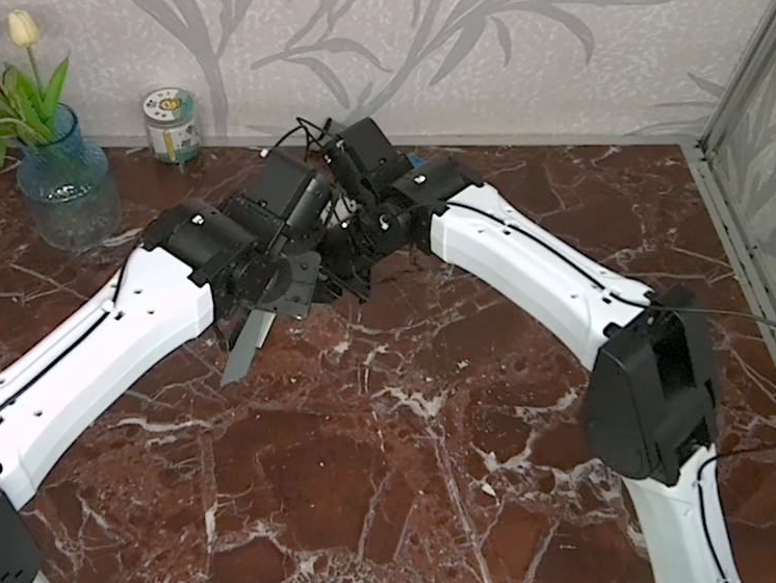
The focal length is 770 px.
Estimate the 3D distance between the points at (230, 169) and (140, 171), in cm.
14.3
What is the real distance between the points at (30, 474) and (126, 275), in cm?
13.8
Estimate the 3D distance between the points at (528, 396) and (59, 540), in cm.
57.6
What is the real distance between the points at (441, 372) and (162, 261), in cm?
54.9
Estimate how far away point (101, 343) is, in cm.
49.2
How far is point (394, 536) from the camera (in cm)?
84.7
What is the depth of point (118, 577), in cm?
82.2
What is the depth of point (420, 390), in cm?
96.2
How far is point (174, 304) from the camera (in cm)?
51.5
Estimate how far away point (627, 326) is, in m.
0.548
